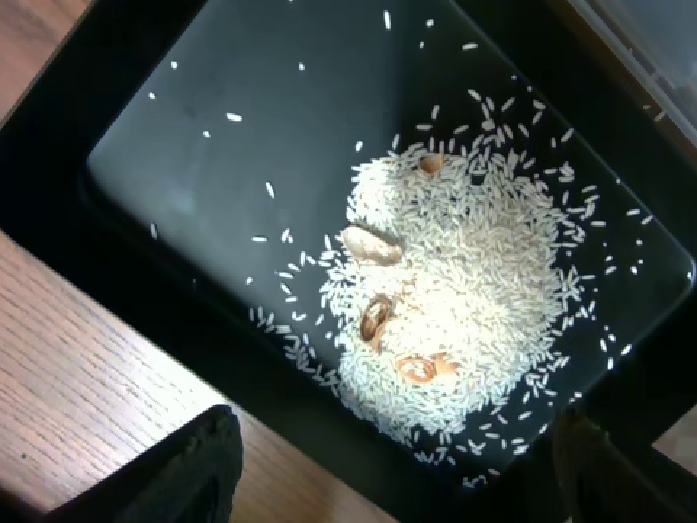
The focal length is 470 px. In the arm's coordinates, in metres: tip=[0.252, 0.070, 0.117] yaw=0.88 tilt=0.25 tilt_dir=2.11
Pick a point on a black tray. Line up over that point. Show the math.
Black tray: pixel (53, 211)
Spot straight below the gripper: (369, 277)
Gap right in the picture ≈ -0.129 m
Gap up in the picture ≈ 0.031 m
Picture right, in the arm's axes = (cos(yaw), sin(yaw)) = (cos(0.88), sin(0.88)) = (0.637, 0.771)
Picture up, in the arm's axes = (-sin(yaw), cos(yaw)) = (-0.771, 0.637)
Move = gap right × picture right + gap up × picture up = -0.129 × (0.637, 0.771) + 0.031 × (-0.771, 0.637) = (-0.106, -0.080) m
Target = tip + move = (0.252, 0.070) + (-0.106, -0.080) = (0.146, -0.010) m
Distance to move = √((-0.106)² + (-0.080)²) = 0.133 m
Lined up before moving (within 0.02 m)? 0.133 ≥ 0.02, so no
